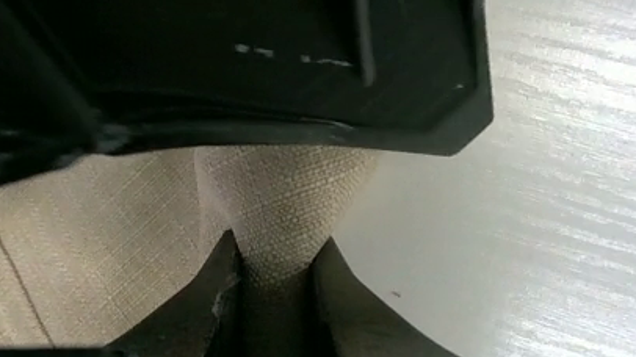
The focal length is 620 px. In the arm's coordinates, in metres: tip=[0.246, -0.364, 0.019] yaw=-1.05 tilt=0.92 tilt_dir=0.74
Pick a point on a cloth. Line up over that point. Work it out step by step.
Cloth: pixel (61, 257)
Spot straight below the gripper: (284, 238)
Error right in the image ~ -0.065 m
Error up in the image ~ -0.007 m
Image right, in the arm's axes = (cos(yaw), sin(yaw)) = (cos(-1.05), sin(-1.05)) = (0.498, -0.867)
Image up, in the arm's axes = (-sin(yaw), cos(yaw)) = (0.867, 0.498)
Move = error right * image right + error up * image up = -0.065 * (0.498, -0.867) + (-0.007) * (0.867, 0.498) = (-0.038, 0.053) m
Target = tip + move = (0.246, -0.364) + (-0.038, 0.053) = (0.208, -0.311) m
Length of the move = sqrt((-0.038)**2 + 0.053**2) = 0.065 m
Lined up before the move (within 0.02 m)? 0.065 >= 0.02, so no
